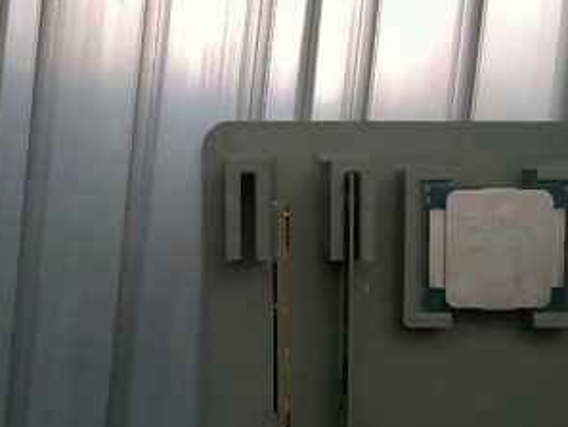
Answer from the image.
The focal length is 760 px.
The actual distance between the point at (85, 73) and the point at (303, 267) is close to 11.1 cm.
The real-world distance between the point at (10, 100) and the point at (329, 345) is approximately 15.4 cm.
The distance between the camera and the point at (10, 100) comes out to 28.2 cm.
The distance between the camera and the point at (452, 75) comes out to 29.5 cm.
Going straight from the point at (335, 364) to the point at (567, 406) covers 9.1 cm.
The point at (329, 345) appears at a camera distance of 28.7 cm.
